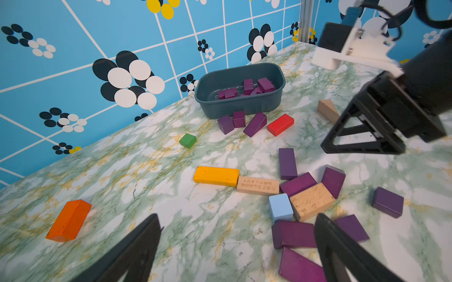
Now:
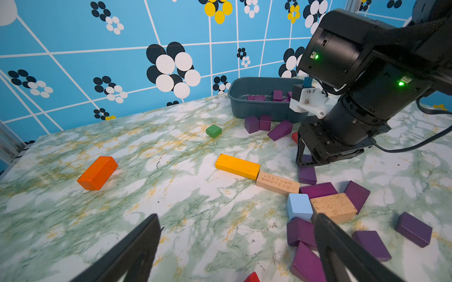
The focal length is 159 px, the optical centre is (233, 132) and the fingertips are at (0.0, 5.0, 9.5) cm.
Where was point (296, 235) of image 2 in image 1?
[280, 239]
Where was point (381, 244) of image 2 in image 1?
[360, 226]
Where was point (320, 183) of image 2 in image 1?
[299, 175]
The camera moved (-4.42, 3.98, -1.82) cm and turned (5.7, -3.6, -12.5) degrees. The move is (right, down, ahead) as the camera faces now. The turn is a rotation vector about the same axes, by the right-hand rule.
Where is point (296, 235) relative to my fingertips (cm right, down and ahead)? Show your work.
Match in image 1: (280, 239)
Lens distortion: small
With the camera's turn undone = (280, 239) rotated by (-5.7, 3.6, 12.5) degrees = (267, 276)
Shift in y = 276 - 235 = 41 px
Pixels from centre = 276 - 132 = 144 px
Depth = (focal length * move down - pixels from centre * move ahead) / shift = (159 * 3.98 - 144 * (-1.82)) / 41 = (632.82 - (-262.08)) / 41 = 894.9 / 41 = 21.8 cm
Right of the camera ≈ 8.6 cm
Down from the camera ≈ 13.3 cm
Offset = (right, down, depth) - fingertips = (8.6, 13.3, 21.8) - (0.0, 5.0, 9.5) = (8.6, 8.3, 12.3) cm
Between the fingers? no
